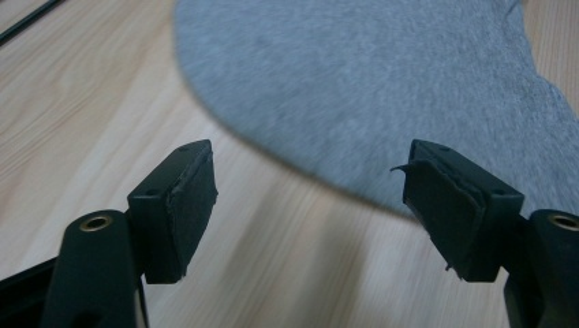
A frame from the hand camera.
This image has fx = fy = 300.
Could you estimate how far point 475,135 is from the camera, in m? 0.154 m
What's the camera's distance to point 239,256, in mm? 122 mm
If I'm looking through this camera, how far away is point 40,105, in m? 0.149 m
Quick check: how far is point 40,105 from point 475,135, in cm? 22.4 cm
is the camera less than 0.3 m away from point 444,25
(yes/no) yes
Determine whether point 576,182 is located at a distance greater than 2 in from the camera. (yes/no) yes
